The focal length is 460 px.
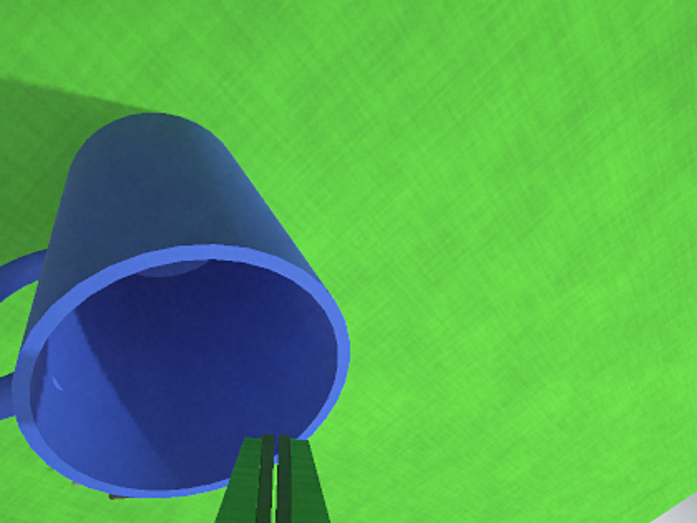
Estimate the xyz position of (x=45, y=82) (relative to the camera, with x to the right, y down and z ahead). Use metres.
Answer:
(-0.104, -0.061, 0.146)

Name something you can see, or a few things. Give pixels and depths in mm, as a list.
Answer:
- mug [151, 336]: 155 mm

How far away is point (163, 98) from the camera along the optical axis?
0.165m

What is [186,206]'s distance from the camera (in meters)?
0.093

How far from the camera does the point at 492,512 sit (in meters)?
0.451

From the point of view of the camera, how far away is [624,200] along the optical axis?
11.73 inches

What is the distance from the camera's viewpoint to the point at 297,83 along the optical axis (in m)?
0.184

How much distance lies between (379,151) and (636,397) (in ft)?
1.189

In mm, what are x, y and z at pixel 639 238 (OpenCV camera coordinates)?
(177, -13, 322)

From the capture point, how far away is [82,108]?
0.155m

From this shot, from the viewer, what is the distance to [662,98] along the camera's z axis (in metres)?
0.270

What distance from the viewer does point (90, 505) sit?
0.244 metres
